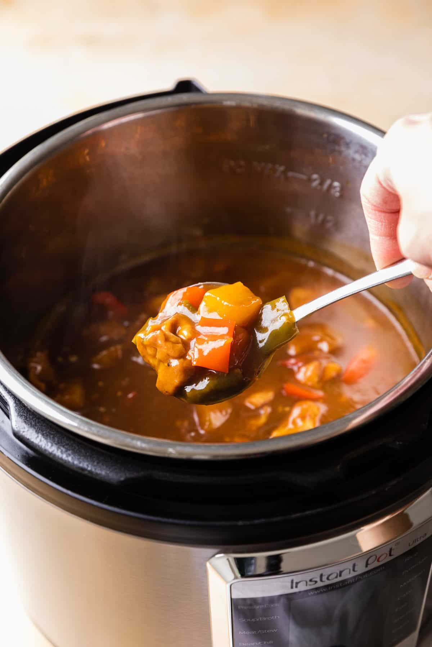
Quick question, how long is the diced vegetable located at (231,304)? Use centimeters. 2.8cm.
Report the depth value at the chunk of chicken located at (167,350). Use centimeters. 52.1cm.
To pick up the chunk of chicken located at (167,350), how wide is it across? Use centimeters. 2.3cm.
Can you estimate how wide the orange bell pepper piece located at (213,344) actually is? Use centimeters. 2.3cm.
